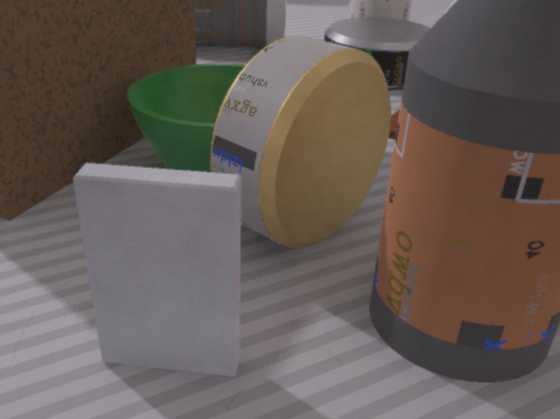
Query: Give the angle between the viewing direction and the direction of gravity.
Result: 60°
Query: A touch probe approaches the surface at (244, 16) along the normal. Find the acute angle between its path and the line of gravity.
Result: 88°
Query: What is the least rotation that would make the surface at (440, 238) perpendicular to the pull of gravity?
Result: 90°
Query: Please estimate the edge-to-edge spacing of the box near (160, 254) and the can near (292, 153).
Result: 46 mm
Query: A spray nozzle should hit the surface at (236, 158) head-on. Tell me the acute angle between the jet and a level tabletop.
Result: 9°
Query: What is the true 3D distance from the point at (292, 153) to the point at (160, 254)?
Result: 72 mm
